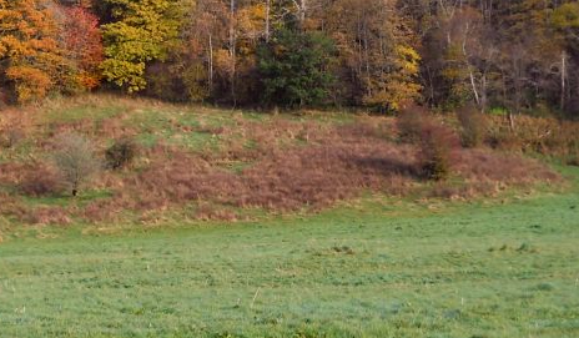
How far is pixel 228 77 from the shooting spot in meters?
60.0

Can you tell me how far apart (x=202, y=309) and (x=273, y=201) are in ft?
84.1

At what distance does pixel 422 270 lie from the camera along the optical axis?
20001mm

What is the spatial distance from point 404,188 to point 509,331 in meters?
31.4

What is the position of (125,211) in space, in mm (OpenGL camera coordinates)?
(-8633, -2231, -37204)

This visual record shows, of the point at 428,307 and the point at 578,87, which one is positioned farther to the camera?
the point at 578,87

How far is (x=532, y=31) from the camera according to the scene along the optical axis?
62989 millimetres

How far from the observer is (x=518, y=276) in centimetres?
1873

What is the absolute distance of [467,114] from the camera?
5335 cm

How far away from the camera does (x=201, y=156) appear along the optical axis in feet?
152

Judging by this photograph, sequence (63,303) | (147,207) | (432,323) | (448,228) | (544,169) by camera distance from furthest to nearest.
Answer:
(544,169) → (147,207) → (448,228) → (63,303) → (432,323)

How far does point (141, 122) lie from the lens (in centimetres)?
5156

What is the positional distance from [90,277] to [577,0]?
2186 inches

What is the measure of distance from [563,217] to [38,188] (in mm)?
26995

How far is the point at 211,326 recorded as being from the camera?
12.0 m

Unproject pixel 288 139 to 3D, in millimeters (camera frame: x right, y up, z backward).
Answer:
(-94, 2127, -50880)

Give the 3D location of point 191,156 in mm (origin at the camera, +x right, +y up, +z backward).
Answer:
(-6334, 807, -45892)

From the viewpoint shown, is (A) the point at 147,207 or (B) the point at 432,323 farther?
(A) the point at 147,207

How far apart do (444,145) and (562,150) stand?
14.3 metres

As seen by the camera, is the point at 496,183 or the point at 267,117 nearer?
the point at 496,183

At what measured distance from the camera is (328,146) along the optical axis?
48821 millimetres

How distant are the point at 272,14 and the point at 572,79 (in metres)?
25.2

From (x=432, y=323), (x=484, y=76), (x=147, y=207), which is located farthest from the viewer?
(x=484, y=76)
